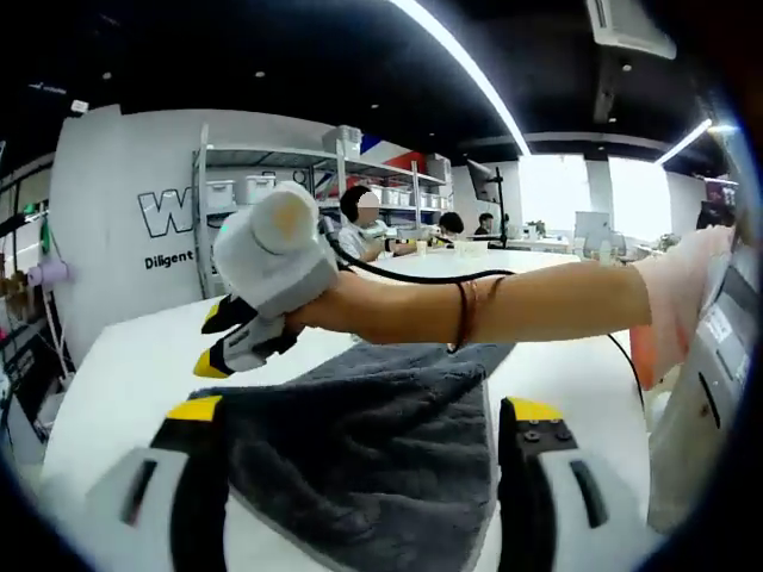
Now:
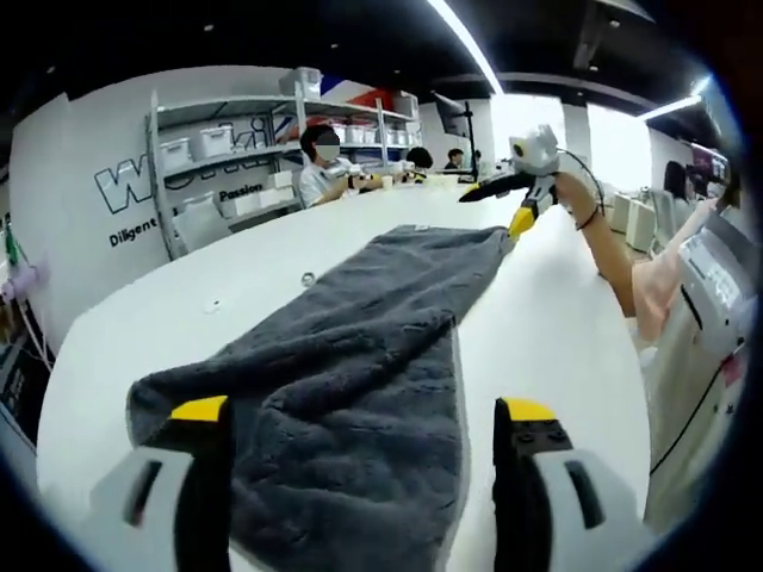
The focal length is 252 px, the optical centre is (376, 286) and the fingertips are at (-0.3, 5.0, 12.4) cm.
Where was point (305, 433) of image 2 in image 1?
[368, 453]
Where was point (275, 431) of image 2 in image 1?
[344, 451]
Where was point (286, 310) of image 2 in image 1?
[340, 359]
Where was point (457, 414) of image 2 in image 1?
[487, 441]
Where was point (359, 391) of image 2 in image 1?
[411, 423]
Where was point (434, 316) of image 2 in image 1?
[470, 369]
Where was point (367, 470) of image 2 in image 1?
[419, 480]
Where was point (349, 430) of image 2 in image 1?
[404, 452]
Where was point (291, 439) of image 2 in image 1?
[357, 457]
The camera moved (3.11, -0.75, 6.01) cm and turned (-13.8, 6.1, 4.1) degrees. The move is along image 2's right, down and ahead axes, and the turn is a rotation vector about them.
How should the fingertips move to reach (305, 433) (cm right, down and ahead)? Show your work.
In image 1: (368, 453)
Lens distortion: too large to triangulate
Depth by eye ≈ 15.1 cm
Right of the camera ≈ -5.0 cm
Down from the camera ≈ 10.3 cm
Offset = (right, down, depth) − fingertips = (-5.0, 10.3, 15.1) − (-0.3, 5.0, 12.4) = (-4.7, 5.3, 2.7) cm
Is that point where the fingertips would close? no
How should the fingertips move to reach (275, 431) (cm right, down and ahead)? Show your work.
In image 1: (344, 451)
Lens distortion: too large to triangulate
Depth by eye ≈ 14.8 cm
Right of the camera ≈ -7.2 cm
Down from the camera ≈ 10.4 cm
Offset = (right, down, depth) − fingertips = (-7.2, 10.4, 14.8) − (-0.3, 5.0, 12.4) = (-6.9, 5.4, 2.4) cm
Is that point where the fingertips would close? no
